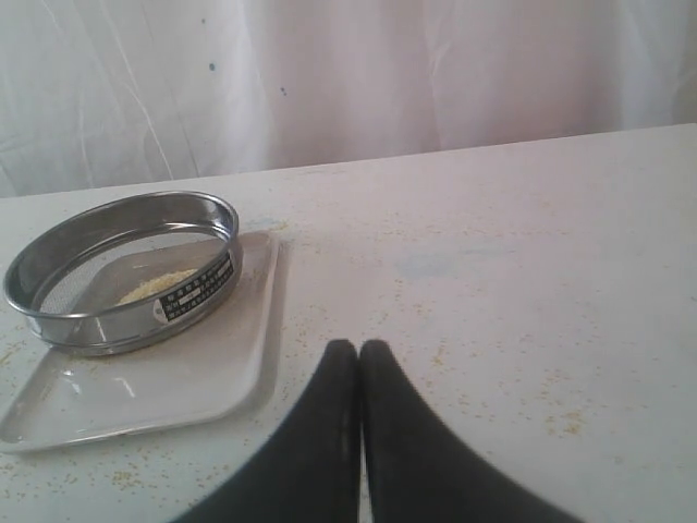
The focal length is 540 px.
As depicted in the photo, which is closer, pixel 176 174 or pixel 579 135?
pixel 579 135

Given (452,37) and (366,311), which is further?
(452,37)

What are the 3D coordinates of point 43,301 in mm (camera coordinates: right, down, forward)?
(-281, 57, 501)

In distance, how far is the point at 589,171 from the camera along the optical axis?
59.0 cm

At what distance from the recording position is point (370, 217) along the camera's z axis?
58.9 cm

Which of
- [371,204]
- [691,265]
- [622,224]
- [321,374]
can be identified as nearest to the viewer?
[321,374]

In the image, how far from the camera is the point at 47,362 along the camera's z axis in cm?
45.3

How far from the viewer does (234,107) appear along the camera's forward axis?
2.627 ft

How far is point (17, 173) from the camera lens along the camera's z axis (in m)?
0.937

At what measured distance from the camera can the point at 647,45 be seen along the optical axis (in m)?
0.674

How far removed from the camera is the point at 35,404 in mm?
412

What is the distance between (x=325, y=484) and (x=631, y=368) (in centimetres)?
33.8

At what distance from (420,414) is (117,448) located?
13.50 inches

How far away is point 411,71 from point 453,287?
386mm

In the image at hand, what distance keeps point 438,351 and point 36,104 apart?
2.587 ft

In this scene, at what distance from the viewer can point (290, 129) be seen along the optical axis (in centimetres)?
80.0

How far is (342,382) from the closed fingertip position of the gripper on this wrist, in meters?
0.026

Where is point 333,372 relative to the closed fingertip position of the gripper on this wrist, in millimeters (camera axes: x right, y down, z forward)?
(-4, -9, -20)

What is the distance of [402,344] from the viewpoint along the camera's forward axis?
0.401m

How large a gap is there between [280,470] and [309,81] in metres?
0.733

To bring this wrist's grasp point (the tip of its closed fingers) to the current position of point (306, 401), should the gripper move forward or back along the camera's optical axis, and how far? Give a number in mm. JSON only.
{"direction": "back", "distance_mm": 30}

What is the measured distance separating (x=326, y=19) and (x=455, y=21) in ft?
0.552

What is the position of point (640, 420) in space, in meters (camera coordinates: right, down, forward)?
(0.169, 0.104, 0.312)

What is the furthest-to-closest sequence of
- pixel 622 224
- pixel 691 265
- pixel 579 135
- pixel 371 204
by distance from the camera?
pixel 579 135
pixel 371 204
pixel 622 224
pixel 691 265

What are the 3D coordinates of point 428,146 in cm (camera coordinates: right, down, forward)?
(11.8, -13.6, 78.1)

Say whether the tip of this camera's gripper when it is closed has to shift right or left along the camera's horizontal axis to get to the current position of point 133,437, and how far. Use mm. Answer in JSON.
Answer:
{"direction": "left", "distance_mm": 148}

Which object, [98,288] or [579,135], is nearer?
[98,288]
